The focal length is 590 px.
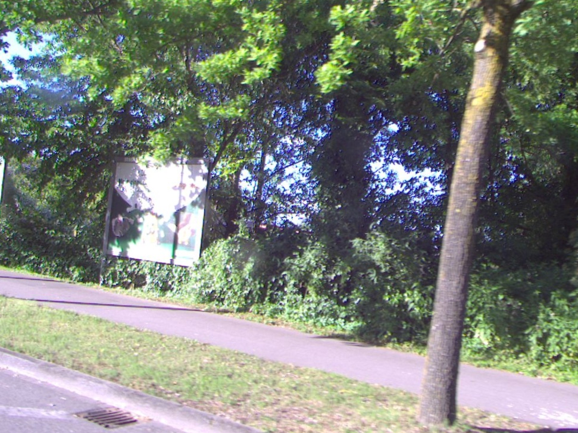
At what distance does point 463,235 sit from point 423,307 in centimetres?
564

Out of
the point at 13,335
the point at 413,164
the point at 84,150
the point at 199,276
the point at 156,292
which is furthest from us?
the point at 413,164

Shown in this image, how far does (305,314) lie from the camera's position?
1237cm

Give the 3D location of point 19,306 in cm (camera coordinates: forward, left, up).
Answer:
(1012, 459, -149)

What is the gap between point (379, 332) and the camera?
36.2 feet

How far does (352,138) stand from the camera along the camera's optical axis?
46.1ft

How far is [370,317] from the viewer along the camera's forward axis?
1136 centimetres

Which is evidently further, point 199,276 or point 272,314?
point 199,276

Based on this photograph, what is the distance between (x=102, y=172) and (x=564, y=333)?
44.1 ft

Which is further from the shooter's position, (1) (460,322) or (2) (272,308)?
(2) (272,308)

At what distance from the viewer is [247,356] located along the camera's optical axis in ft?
26.1

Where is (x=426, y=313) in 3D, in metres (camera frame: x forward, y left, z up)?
(10.47, -2.49, -1.68)

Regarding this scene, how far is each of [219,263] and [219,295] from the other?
2.39 ft

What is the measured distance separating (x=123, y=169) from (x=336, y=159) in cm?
650

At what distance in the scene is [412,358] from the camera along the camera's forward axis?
9.36 m

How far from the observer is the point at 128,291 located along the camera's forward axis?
14.7 meters

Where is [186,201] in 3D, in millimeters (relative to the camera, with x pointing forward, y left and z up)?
(16269, 2798, 360)

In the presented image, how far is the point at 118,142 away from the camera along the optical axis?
58.4ft

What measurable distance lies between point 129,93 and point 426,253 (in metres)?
5.90

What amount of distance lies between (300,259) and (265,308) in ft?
4.48

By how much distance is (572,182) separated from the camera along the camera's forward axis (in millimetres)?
18182

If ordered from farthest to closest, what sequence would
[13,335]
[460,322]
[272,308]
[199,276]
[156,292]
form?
[156,292]
[199,276]
[272,308]
[13,335]
[460,322]

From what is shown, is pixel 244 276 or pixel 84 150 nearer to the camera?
pixel 244 276
